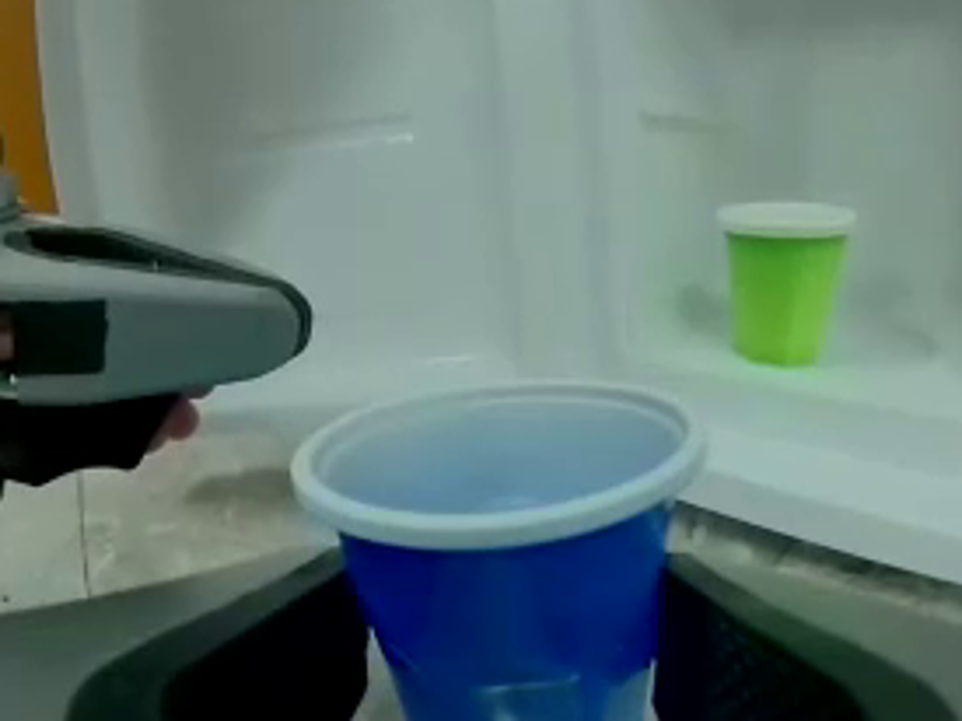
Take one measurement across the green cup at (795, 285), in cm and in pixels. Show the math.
Real size ≈ 5.7 cm
Edge pixels: (729, 285), (837, 285)
Size in the image = 837 − 729 = 108 px
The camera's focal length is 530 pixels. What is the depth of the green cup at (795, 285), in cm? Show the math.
Depth = focal length × real size / size in the image = 530 × 5.7 / 108 = 28.0 cm
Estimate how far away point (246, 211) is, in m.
0.307
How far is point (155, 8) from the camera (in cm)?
26.6
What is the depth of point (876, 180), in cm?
32.3
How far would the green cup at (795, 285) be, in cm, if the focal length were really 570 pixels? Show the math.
Depth = focal length × real size / size in the image = 570 × 5.7 / 108 = 30.1 cm
